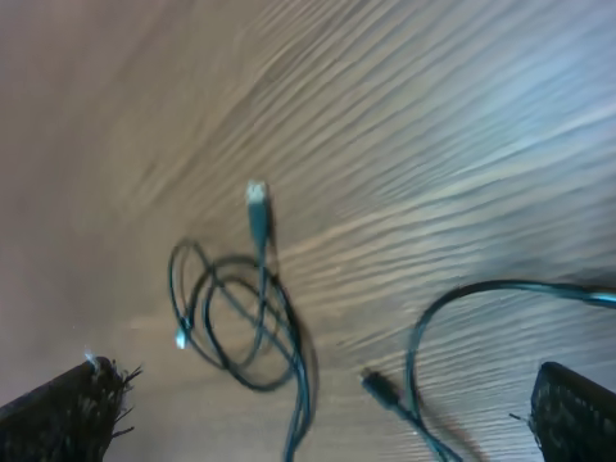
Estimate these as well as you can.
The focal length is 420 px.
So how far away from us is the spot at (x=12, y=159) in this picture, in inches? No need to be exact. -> 21 inches
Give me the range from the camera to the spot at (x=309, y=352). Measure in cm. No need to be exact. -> 30 centimetres
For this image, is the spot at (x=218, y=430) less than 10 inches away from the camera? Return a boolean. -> false
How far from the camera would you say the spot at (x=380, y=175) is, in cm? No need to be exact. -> 25 centimetres
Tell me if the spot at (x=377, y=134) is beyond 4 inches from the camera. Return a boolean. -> true
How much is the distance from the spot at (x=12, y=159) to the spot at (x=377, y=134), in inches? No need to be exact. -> 20 inches
